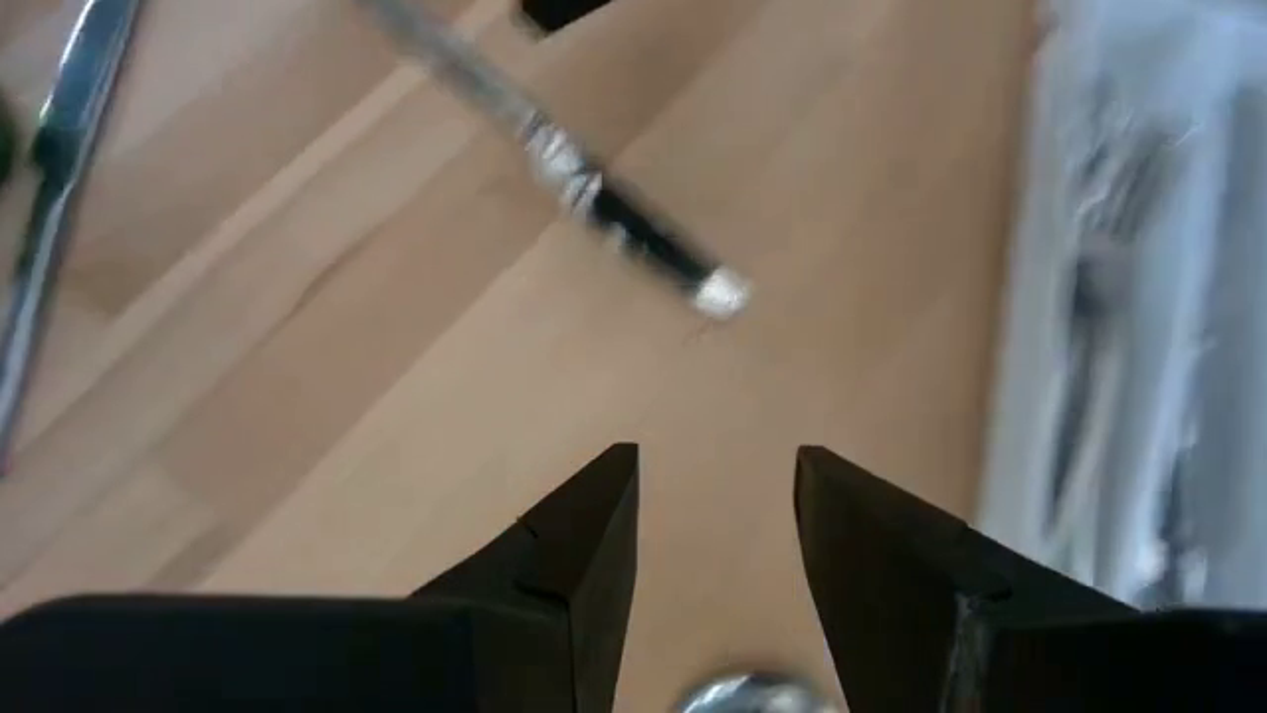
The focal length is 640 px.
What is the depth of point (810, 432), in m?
0.257
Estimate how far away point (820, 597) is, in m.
0.090
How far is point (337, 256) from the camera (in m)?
0.253
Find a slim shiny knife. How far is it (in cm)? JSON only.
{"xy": [600, 201], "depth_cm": 26.7}
